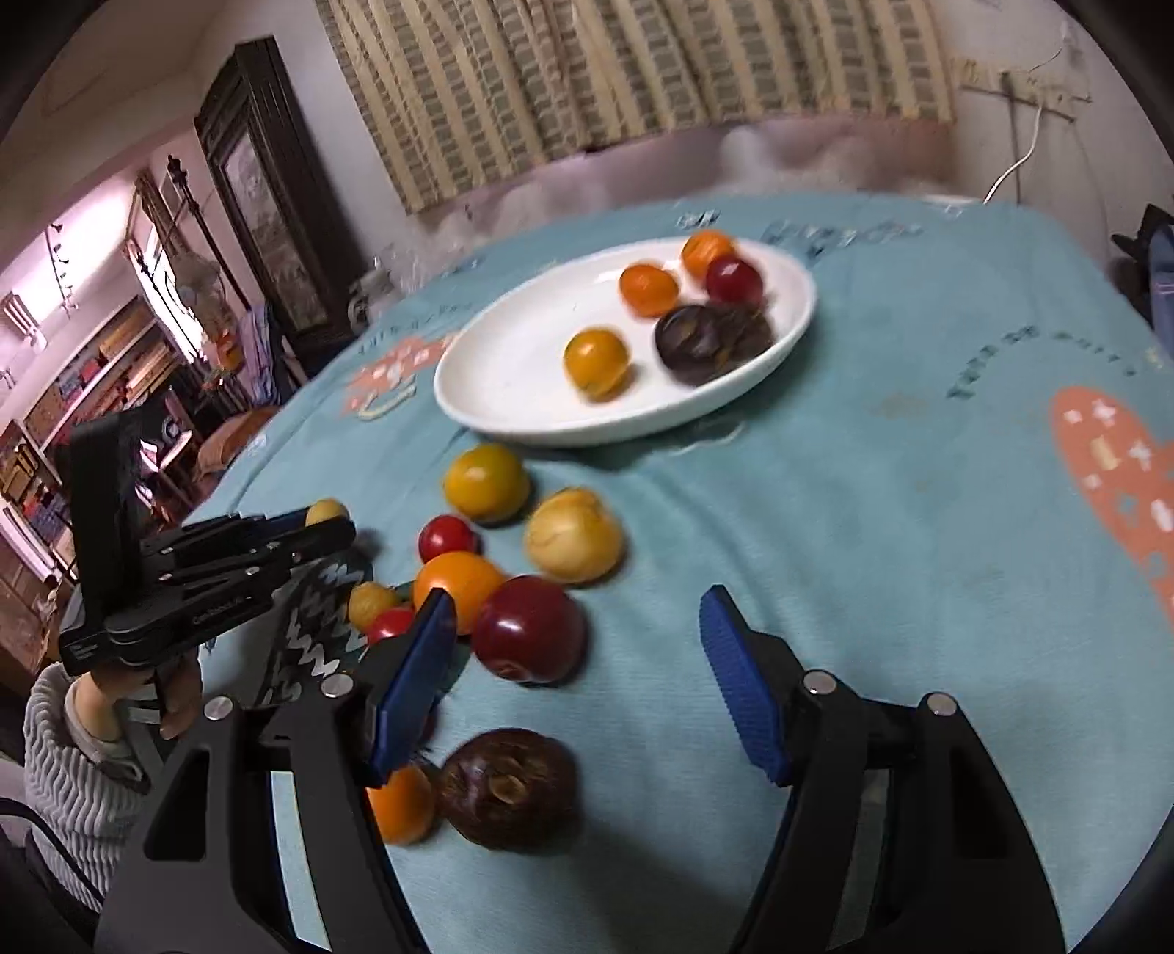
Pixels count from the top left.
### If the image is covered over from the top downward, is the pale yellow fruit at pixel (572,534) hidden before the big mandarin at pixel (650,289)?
No

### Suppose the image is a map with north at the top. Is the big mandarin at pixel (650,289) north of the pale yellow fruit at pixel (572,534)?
Yes

